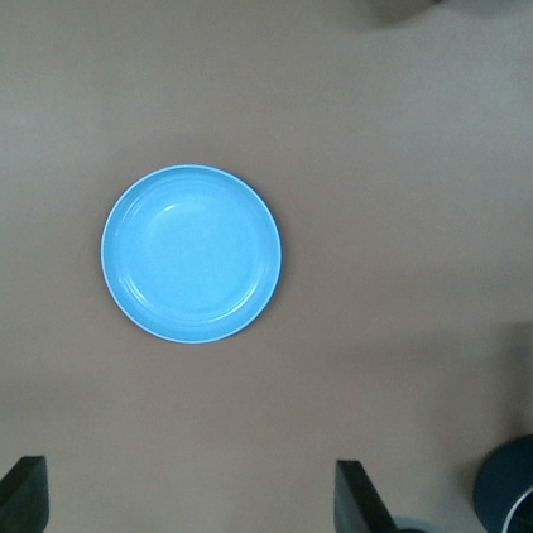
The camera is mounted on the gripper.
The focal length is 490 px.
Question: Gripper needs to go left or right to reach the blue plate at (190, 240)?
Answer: left

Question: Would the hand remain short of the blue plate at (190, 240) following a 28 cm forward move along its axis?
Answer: yes

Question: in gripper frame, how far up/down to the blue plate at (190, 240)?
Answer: up by 7.4 cm

